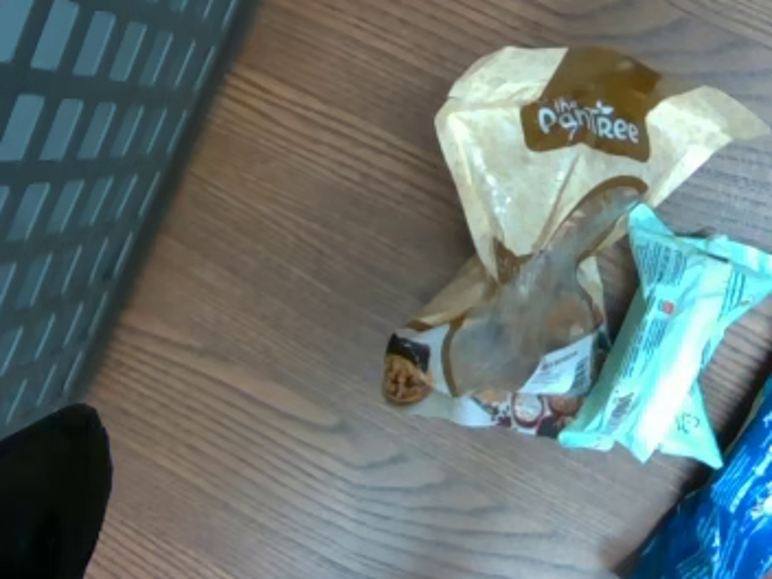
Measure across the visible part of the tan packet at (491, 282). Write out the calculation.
Real size ≈ 18.4 cm
Endpoints: (406, 408), (639, 65)
Apparent size = sqrt((639 - 406)^2 + (408 - 65)^2) = 415 px
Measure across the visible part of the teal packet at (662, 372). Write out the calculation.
Real size ≈ 11.1 cm
Endpoints: (633, 454), (712, 237)
Apparent size = sqrt((712 - 633)^2 + (454 - 237)^2) = 231 px
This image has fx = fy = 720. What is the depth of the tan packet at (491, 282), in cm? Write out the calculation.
Distance = focal length * real size / apparent size = 720 * 18.4 / 415 = 31.9 cm
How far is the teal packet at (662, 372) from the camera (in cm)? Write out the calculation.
Distance = focal length * real size / apparent size = 720 * 11.1 / 231 = 34.6 cm
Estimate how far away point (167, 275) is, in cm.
42.5
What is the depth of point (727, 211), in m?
0.373
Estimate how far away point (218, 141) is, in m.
0.417
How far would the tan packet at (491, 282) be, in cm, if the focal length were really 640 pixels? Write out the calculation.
Distance = focal length * real size / apparent size = 640 * 18.4 / 415 = 28.4 cm
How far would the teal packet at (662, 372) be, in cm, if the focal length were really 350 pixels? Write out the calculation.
Distance = focal length * real size / apparent size = 350 * 11.1 / 231 = 16.8 cm
